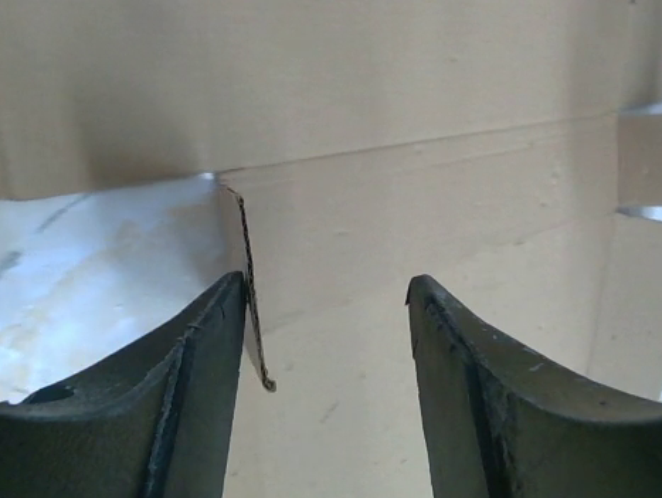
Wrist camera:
Pixel (532, 94) is how far from the camera? (Unit: inches) 10.7
What is the Euclidean distance between pixel (282, 88) and pixel (182, 362)? (Unit: inches) 5.0
What is the true 3D distance from pixel (519, 125) to pixel (193, 422)? (Unit: inches) 9.0
Is the gap between the camera and pixel (600, 19) smaller than 8.5 in? (Y/N) N
Could you estimate how far pixel (182, 362) is from the camera? (Unit: inches) 3.6
From where the camera stands, is pixel (519, 125) or pixel (362, 227) closer? pixel (362, 227)
How far from the camera would you say pixel (282, 88) is? (Unit: inches) 7.6
How far are pixel (362, 227) and pixel (600, 19) from each other? (Unit: inches) 7.3
